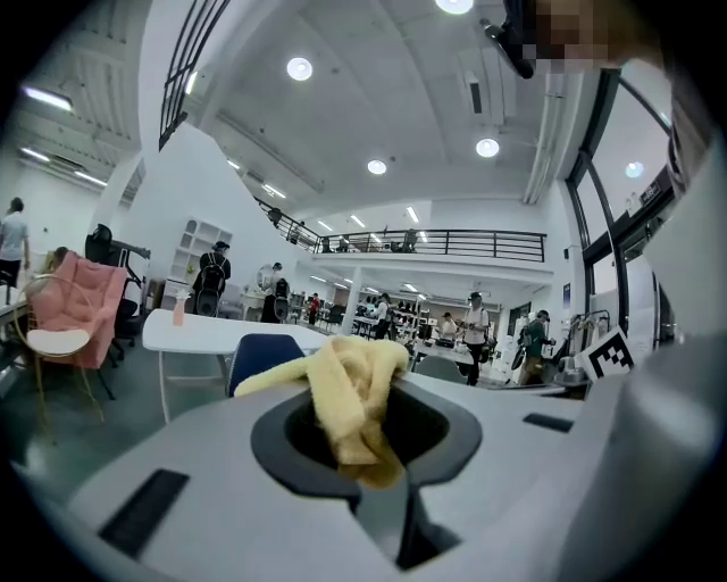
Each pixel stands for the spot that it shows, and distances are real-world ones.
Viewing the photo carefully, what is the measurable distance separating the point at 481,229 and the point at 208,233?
6.562 meters

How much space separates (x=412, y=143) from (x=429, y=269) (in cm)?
390.3

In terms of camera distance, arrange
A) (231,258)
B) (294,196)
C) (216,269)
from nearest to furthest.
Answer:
1. (216,269)
2. (231,258)
3. (294,196)

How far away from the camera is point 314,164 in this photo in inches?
225.78

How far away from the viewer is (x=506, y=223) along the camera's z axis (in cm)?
380.1

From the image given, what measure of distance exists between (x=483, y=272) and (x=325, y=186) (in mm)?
7066

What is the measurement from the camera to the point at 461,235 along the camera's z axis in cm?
437.4

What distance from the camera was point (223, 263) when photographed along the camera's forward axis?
228.8 centimetres

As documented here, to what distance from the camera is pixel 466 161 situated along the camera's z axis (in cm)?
411.6

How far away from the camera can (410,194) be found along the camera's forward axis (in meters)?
5.423

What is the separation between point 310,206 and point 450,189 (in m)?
6.398

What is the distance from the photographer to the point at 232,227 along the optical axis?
2931 mm

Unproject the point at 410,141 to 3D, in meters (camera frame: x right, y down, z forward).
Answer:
(1.455, -4.357, 4.113)

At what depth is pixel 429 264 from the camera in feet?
14.754

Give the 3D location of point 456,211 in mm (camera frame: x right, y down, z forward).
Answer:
(2914, -2307, 4663)

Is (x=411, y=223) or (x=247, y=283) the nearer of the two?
(x=247, y=283)

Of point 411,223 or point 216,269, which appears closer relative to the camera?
point 216,269

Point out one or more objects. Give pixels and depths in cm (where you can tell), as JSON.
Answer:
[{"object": "blue panel", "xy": [267, 352], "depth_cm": 68.5}, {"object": "crumpled wad", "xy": [354, 391]}]
